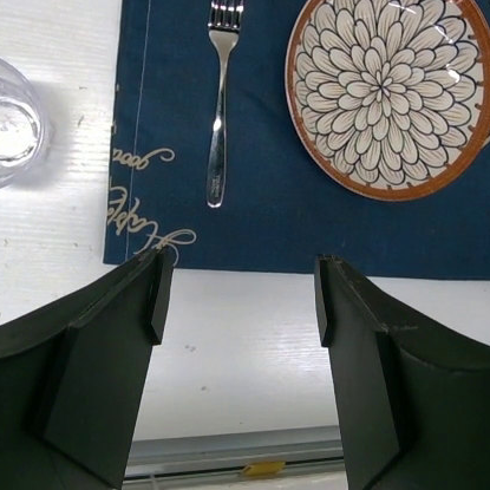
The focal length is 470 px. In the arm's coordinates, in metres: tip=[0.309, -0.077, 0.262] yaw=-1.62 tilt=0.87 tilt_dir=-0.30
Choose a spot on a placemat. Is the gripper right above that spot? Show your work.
Placemat: at (488, 227)
Going straight down, the gripper lands at: (168, 215)
Offset right in the picture: about 0.324 m
Offset up in the picture: about -0.017 m
Picture right, in the arm's axes = (cos(yaw), sin(yaw)) = (cos(-1.62), sin(-1.62)) = (-0.049, -0.999)
Picture up, in the arm's axes = (-sin(yaw), cos(yaw)) = (0.999, -0.049)
Move = offset right * picture right + offset up * picture up = 0.324 * (-0.049, -0.999) + (-0.017) * (0.999, -0.049) = (-0.033, -0.323) m
Target = tip + move = (0.309, -0.077) + (-0.033, -0.323) = (0.276, -0.400) m
Length of the move = sqrt((-0.033)^2 + (-0.323)^2) = 0.325 m
Lined up (within 0.02 m)? 0.325 >= 0.02, so no
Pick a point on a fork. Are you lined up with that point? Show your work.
Fork: at (226, 17)
Going straight down, the gripper lands at: (168, 215)
Offset right in the picture: about 0.047 m
Offset up in the picture: about 0.166 m
Picture right, in the arm's axes = (cos(yaw), sin(yaw)) = (cos(-1.62), sin(-1.62)) = (-0.049, -0.999)
Picture up, in the arm's axes = (-sin(yaw), cos(yaw)) = (0.999, -0.049)
Move = offset right * picture right + offset up * picture up = 0.047 * (-0.049, -0.999) + 0.166 * (0.999, -0.049) = (0.164, -0.055) m
Target = tip + move = (0.309, -0.077) + (0.164, -0.055) = (0.473, -0.132) m
Length of the move = sqrt(0.164^2 + (-0.055)^2) = 0.173 m
Lined up (within 0.02 m)? 0.173 >= 0.02, so no
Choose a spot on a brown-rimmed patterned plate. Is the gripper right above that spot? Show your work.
Brown-rimmed patterned plate: at (391, 65)
Going straight down, the gripper lands at: (168, 215)
Offset right in the picture: about 0.201 m
Offset up in the picture: about 0.136 m
Picture right, in the arm's axes = (cos(yaw), sin(yaw)) = (cos(-1.62), sin(-1.62)) = (-0.049, -0.999)
Picture up, in the arm's axes = (-sin(yaw), cos(yaw)) = (0.999, -0.049)
Move = offset right * picture right + offset up * picture up = 0.201 * (-0.049, -0.999) + 0.136 * (0.999, -0.049) = (0.126, -0.207) m
Target = tip + move = (0.309, -0.077) + (0.126, -0.207) = (0.435, -0.284) m
Length of the move = sqrt(0.126^2 + (-0.207)^2) = 0.242 m
Lined up (within 0.02 m)? 0.242 >= 0.02, so no
